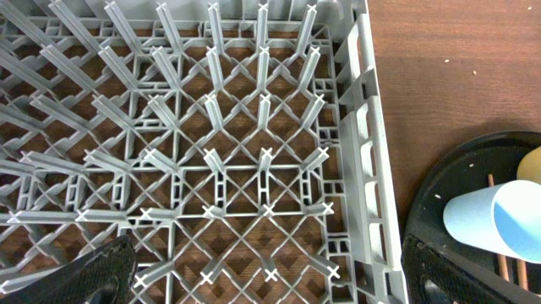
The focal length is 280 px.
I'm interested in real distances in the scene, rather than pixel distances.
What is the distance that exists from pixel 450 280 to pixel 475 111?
41.0cm

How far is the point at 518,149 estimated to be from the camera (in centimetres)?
37.2

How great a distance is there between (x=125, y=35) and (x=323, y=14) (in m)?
0.251

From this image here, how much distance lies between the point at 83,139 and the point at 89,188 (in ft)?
0.200

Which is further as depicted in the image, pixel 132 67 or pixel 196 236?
pixel 132 67

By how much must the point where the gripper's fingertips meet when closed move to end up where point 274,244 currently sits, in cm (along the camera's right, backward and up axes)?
(0.4, -22.1, -7.2)

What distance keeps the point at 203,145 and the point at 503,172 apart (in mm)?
395

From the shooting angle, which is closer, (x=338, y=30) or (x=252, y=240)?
(x=252, y=240)

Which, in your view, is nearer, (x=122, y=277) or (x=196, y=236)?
(x=122, y=277)

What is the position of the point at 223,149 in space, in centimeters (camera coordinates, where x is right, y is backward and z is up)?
(-5.9, -33.7, 0.5)

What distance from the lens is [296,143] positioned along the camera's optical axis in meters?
0.346

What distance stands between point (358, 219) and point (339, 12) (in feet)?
0.844

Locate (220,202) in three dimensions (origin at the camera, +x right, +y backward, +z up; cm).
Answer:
(-6.0, -32.0, -5.8)

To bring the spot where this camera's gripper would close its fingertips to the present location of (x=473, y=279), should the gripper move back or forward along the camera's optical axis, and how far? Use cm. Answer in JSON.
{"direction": "back", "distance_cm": 3.2}

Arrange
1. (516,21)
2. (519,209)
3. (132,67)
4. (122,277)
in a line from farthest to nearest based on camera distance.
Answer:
(516,21)
(132,67)
(519,209)
(122,277)

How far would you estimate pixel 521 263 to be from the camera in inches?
12.98

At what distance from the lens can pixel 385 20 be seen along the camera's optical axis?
415mm

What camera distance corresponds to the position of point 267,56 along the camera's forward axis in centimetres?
29.0

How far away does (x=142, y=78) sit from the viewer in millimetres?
345

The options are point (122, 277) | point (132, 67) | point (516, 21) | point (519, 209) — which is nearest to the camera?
point (122, 277)

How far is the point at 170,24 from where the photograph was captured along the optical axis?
31.4cm

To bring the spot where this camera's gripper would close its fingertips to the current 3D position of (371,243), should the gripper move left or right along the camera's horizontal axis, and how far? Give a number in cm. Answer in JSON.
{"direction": "right", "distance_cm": 9.9}

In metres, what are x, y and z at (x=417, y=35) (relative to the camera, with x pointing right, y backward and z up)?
(0.221, -0.413, 0.179)

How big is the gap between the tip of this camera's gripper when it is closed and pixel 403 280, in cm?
18.9

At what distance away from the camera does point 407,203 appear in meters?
0.346

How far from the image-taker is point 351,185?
0.312 m

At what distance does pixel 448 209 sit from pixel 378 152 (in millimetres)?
156
